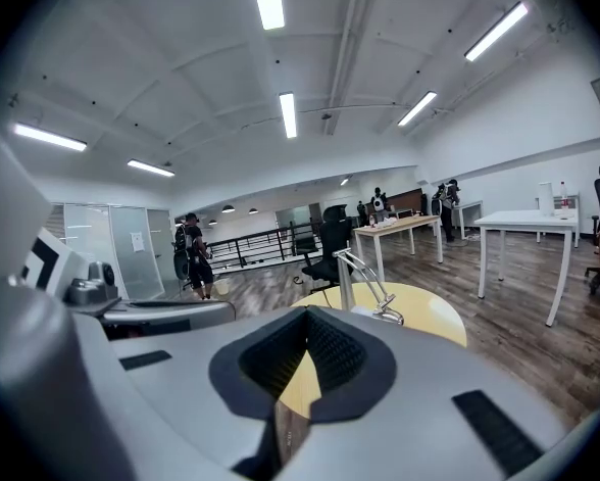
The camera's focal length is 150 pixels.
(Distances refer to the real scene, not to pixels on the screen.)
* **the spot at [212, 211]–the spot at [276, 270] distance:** 344.0 cm
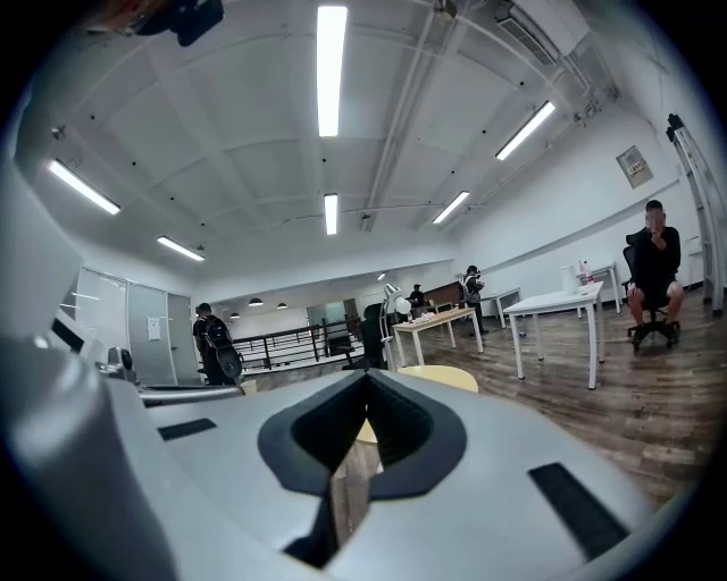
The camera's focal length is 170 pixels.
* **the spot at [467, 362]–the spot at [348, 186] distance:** 387.6 cm
